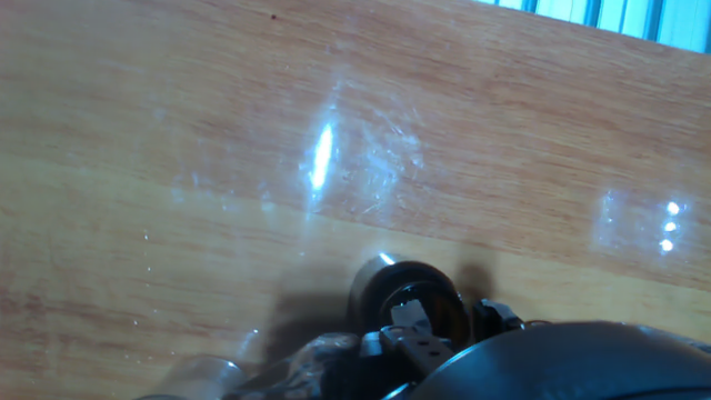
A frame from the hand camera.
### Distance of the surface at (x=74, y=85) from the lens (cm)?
31.8 centimetres.

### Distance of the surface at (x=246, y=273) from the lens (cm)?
32.2 centimetres.

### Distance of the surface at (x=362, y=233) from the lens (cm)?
32.9 centimetres.

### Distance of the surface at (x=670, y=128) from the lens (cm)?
35.0 centimetres.

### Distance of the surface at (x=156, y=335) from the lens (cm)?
31.5 centimetres.

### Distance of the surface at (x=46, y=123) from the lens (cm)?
31.6 centimetres.

